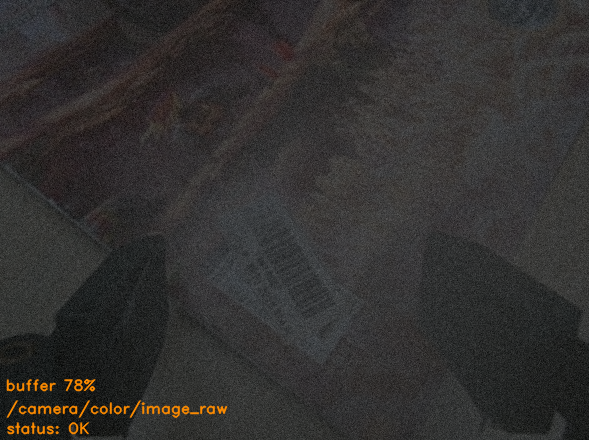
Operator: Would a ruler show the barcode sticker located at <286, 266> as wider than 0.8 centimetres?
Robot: yes
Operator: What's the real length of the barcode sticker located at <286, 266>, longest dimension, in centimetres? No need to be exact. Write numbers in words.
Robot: four centimetres
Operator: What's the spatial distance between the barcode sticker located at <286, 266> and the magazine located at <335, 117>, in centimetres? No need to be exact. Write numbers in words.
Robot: six centimetres
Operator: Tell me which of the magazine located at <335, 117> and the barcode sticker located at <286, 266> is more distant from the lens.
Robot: the magazine
